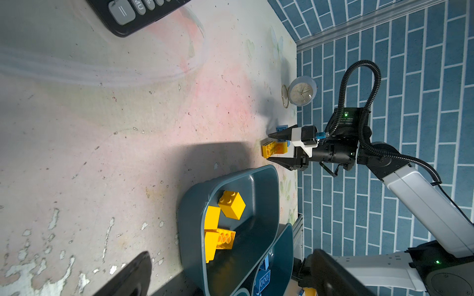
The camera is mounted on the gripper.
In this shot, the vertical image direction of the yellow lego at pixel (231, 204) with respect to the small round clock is down.
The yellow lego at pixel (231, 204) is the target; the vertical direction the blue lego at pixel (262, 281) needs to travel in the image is up.
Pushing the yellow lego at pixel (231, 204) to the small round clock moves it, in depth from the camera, farther
